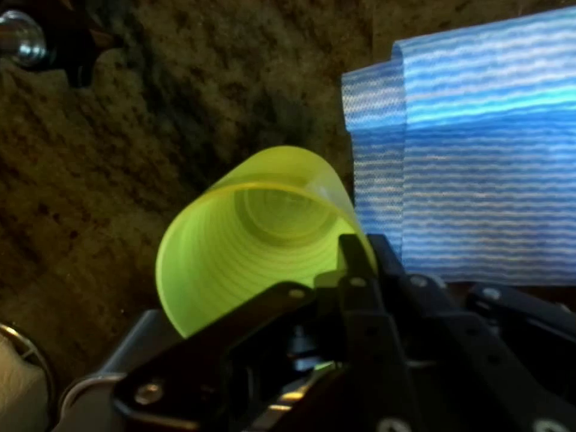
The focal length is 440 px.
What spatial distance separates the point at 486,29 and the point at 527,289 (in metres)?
0.173

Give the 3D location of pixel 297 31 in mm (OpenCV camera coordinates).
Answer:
(6, -112, 268)

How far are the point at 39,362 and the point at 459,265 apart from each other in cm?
38.2

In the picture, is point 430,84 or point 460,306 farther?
point 430,84

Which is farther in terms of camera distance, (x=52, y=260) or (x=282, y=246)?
(x=52, y=260)

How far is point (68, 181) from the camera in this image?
33.6cm

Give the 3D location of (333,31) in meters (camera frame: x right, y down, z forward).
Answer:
(0.027, -0.110, 0.264)

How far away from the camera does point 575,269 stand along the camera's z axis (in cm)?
28.7

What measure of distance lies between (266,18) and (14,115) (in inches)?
7.94

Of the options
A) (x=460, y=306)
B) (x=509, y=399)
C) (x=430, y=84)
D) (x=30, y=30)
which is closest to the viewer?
(x=509, y=399)

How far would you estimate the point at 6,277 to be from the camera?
383mm

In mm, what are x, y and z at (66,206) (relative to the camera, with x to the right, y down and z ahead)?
(-175, -7, 344)

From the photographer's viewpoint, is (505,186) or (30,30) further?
(505,186)

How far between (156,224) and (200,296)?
0.171 m

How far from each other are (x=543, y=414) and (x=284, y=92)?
0.242 m

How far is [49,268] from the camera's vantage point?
371mm

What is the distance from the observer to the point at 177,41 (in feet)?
0.927

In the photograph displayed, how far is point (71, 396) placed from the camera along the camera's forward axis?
0.241 meters

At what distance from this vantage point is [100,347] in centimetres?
39.5

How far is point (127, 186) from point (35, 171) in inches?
3.00

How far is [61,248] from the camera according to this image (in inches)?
14.18

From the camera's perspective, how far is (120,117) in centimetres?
30.9

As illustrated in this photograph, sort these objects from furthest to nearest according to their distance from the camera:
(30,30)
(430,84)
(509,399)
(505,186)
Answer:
(505,186) > (430,84) > (30,30) > (509,399)
